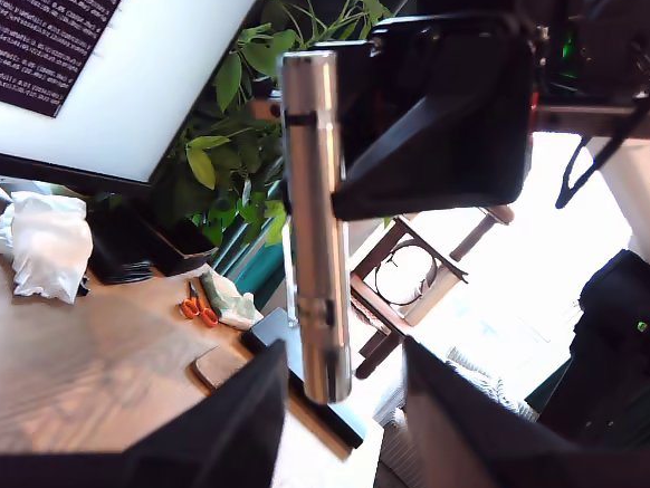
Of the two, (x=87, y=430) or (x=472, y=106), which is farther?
(x=87, y=430)

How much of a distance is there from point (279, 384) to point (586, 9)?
0.836ft

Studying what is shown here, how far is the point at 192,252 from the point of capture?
792 millimetres

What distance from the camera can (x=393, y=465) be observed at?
91.55 inches

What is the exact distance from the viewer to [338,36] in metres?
0.764

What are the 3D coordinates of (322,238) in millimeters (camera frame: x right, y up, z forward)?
(-1, 2, 147)

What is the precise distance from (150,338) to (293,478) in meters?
0.220

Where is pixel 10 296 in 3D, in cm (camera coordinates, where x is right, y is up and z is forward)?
(-29.1, -4.9, 47.5)

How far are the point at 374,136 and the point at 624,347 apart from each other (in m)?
0.336

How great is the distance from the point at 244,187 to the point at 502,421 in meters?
0.639

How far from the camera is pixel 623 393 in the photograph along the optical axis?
0.427 metres

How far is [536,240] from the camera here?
3281 millimetres

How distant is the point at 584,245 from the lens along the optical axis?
3.248m

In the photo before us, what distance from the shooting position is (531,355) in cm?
345.8

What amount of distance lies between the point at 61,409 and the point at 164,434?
388 millimetres

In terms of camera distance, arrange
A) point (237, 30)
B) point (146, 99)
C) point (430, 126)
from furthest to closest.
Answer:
point (237, 30)
point (146, 99)
point (430, 126)

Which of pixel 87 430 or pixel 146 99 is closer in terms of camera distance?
pixel 87 430

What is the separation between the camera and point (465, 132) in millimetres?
188

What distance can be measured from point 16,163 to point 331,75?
37.5 cm

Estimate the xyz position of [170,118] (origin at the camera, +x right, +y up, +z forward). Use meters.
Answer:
(-0.161, 0.131, 0.532)

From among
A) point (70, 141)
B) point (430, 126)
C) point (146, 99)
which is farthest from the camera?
point (146, 99)

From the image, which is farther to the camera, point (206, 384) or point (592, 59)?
point (206, 384)

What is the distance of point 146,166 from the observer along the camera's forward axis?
1.804 feet
